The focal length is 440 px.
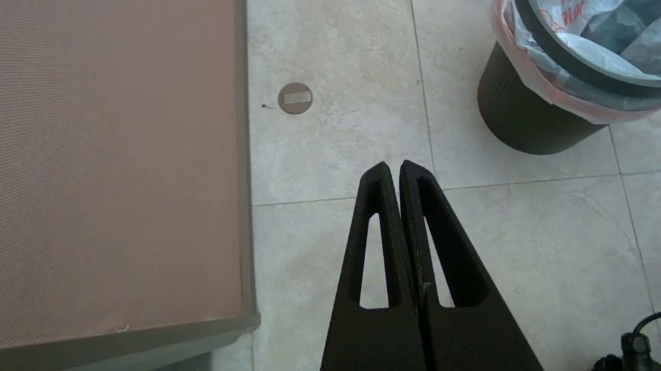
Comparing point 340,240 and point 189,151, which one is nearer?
point 189,151

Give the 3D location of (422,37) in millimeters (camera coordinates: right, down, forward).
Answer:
(166, -265, 777)

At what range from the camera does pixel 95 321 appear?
0.30 metres

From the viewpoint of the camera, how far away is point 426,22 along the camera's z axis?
2.588 feet

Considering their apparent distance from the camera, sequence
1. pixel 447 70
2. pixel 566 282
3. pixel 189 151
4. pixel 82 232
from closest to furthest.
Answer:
1. pixel 82 232
2. pixel 189 151
3. pixel 566 282
4. pixel 447 70

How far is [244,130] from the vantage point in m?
0.72

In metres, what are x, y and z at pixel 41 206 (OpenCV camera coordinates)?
(-0.164, 0.012, 0.261)

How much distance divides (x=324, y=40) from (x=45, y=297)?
0.64 m

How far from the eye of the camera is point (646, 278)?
25.18 inches

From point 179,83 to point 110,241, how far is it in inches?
8.54

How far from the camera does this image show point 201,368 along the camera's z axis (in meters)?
0.65

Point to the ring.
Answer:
(626, 83)

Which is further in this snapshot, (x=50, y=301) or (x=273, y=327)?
(x=273, y=327)

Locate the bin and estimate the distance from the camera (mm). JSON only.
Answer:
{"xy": [521, 115], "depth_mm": 607}

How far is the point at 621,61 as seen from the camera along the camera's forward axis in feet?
1.44

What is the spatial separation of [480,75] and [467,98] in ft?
0.16

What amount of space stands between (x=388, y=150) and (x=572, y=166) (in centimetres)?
30.2

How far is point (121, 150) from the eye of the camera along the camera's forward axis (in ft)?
1.16

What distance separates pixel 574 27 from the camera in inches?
20.95
